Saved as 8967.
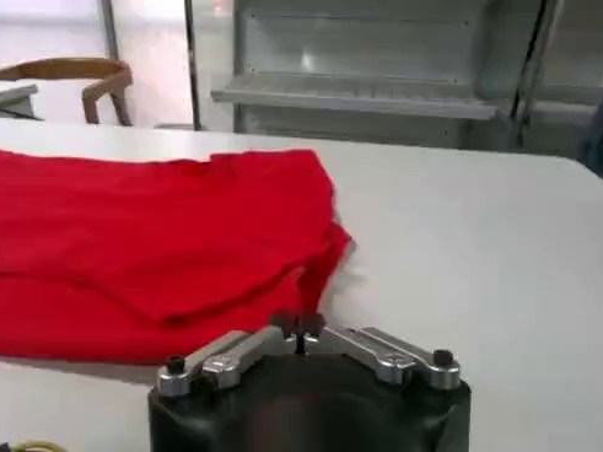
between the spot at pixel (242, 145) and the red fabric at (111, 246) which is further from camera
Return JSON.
{"estimate": "spot at pixel (242, 145)"}
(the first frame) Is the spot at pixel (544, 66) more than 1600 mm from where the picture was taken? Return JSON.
{"estimate": false}
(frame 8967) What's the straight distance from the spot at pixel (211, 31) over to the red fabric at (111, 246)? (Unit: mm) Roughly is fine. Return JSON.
{"estimate_mm": 1187}
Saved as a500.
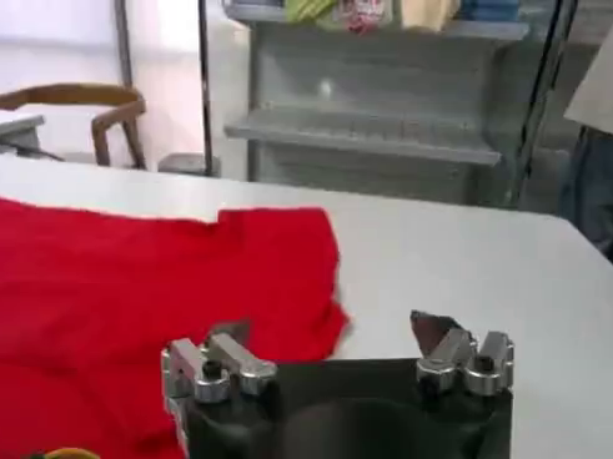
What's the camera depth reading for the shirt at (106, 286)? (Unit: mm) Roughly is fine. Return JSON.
{"estimate_mm": 402}
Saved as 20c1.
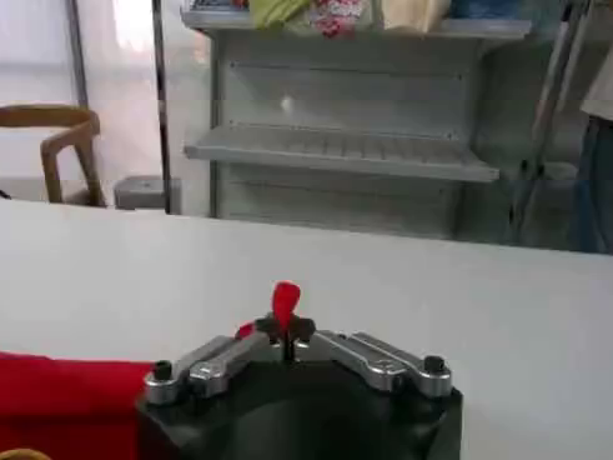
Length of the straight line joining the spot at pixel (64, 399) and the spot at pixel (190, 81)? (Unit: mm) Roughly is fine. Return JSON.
{"estimate_mm": 1164}
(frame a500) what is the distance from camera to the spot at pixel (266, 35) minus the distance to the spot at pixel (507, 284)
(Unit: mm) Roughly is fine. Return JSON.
{"estimate_mm": 1148}
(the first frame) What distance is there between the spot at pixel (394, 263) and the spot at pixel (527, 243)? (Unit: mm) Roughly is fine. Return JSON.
{"estimate_mm": 139}
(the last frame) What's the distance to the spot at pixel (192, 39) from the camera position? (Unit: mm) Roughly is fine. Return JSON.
{"estimate_mm": 1229}
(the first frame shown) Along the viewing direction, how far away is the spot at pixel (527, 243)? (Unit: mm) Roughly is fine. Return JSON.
{"estimate_mm": 390}
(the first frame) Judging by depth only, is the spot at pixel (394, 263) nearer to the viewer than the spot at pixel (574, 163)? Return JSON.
{"estimate": true}
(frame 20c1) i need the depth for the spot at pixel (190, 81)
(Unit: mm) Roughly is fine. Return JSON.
{"estimate_mm": 1236}
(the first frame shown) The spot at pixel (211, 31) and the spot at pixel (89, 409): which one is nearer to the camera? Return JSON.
{"estimate": "spot at pixel (89, 409)"}
